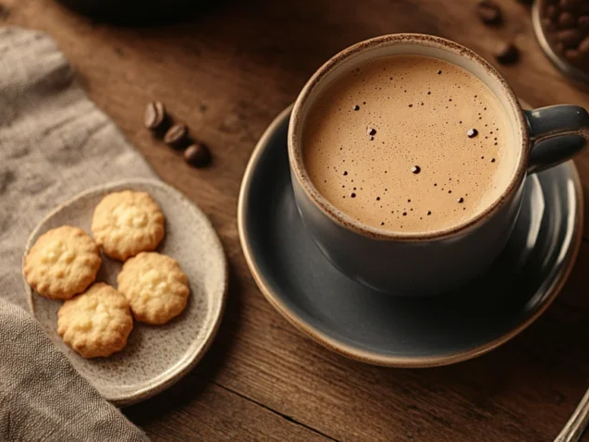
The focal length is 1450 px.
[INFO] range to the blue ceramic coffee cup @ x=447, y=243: 560 millimetres
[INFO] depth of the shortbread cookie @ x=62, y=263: 617 millimetres
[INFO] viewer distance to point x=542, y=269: 622 millimetres
